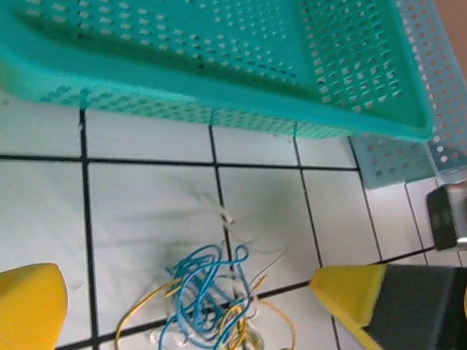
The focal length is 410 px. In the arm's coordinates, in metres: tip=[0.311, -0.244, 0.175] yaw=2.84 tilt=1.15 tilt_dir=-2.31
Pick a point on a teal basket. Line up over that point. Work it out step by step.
Teal basket: at (218, 6)
Going straight down, the gripper lands at: (31, 324)
Error right in the image: about 0.085 m
Error up in the image: about 0.269 m
Image right, in the arm's axes = (cos(yaw), sin(yaw)) = (cos(2.84), sin(2.84)) = (-0.955, 0.297)
Image up, in the arm's axes = (-sin(yaw), cos(yaw)) = (-0.297, -0.955)
Move = error right * image right + error up * image up = 0.085 * (-0.955, 0.297) + 0.269 * (-0.297, -0.955) = (-0.161, -0.232) m
Target = tip + move = (0.311, -0.244) + (-0.161, -0.232) = (0.150, -0.476) m
Distance to move = sqrt((-0.161)^2 + (-0.232)^2) = 0.282 m
Lined up before the move (within 0.02 m)? 0.282 >= 0.02, so no
